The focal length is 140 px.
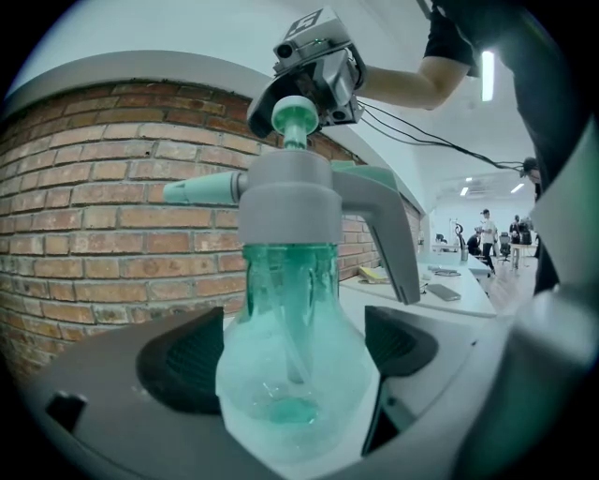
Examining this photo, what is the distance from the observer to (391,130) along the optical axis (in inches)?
32.55

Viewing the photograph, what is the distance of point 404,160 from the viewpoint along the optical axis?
3.285 feet

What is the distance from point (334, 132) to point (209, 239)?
630 millimetres

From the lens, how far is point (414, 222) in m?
1.781

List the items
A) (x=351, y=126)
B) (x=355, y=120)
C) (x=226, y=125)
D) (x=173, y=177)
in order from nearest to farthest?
(x=355, y=120) → (x=173, y=177) → (x=226, y=125) → (x=351, y=126)

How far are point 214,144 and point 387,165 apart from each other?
0.927 metres

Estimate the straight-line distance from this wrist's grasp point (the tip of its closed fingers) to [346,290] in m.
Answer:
0.503

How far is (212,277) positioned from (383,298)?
0.541m

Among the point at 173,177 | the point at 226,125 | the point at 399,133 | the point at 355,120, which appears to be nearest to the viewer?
the point at 355,120

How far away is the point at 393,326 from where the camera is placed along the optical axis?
7.7 cm

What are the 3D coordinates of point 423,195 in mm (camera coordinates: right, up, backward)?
(1701, 610, -1514)

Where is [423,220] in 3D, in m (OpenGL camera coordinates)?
(2.206, 0.343, -2.015)

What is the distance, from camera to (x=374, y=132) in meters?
0.638

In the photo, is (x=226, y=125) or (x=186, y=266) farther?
(x=226, y=125)

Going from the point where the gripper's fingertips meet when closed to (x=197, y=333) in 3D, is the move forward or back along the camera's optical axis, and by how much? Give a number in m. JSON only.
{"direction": "back", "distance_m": 0.038}

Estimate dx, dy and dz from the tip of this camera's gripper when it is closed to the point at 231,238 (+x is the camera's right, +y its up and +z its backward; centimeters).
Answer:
(-18.6, 5.8, -24.8)

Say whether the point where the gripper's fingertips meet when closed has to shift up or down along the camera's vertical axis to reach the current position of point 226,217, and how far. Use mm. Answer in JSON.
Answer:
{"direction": "up", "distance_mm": 115}

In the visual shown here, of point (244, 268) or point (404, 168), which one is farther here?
point (404, 168)

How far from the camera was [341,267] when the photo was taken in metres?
0.643

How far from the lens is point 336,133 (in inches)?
20.56

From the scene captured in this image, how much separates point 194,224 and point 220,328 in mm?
301

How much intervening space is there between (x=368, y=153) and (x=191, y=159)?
79.3 cm

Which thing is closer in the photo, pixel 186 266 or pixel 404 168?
pixel 186 266

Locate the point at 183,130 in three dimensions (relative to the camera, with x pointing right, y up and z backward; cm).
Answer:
(-31.0, 29.7, -26.2)

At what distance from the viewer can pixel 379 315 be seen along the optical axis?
0.093m

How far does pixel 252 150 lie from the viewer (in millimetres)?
387

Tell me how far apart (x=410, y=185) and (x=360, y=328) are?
1.413 meters
